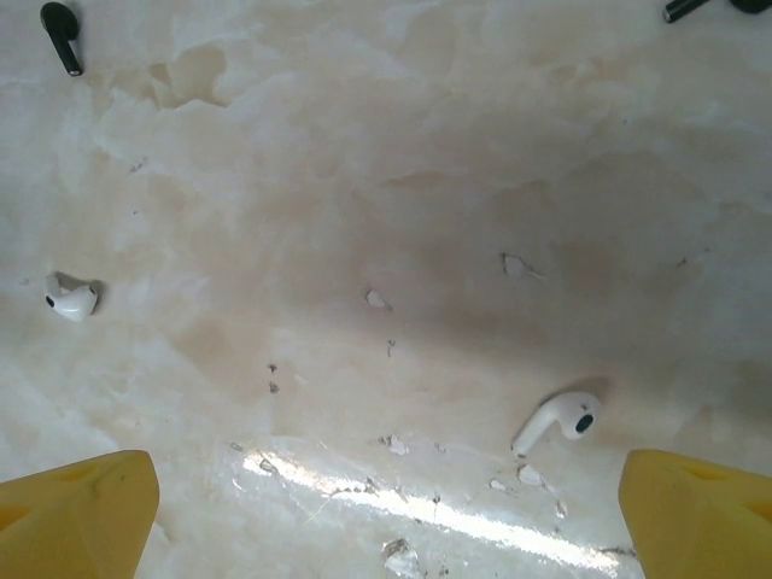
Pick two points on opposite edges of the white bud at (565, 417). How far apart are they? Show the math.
True size ≈ 2.8 cm
Edge pixels: (519, 432), (600, 406)
Apparent size = sqrt((600 - 519)^2 + (432 - 406)^2) = 85 px
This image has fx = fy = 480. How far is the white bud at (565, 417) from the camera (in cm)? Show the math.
Depth = focal length * true size / apparent size = 480 * 2.8 / 85 = 15.8 cm
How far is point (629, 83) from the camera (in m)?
0.16
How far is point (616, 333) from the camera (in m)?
0.16
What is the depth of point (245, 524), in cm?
19.3
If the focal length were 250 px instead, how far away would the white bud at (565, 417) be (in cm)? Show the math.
Depth = focal length * true size / apparent size = 250 * 2.8 / 85 = 8.2 cm
